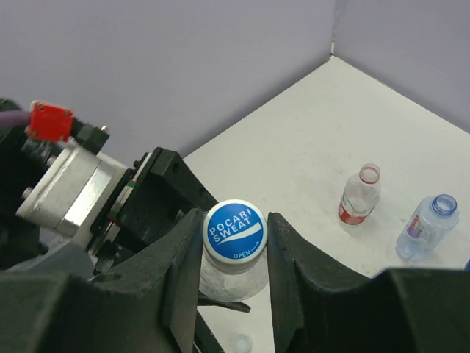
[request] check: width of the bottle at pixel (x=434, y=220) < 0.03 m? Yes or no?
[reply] no
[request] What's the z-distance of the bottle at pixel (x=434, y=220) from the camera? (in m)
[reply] I'd estimate 0.464 m.
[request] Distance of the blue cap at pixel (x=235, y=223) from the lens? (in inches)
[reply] Somewhere near 5.3 in.
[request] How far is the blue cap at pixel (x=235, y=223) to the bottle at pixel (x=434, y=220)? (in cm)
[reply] About 43.8 cm apart.
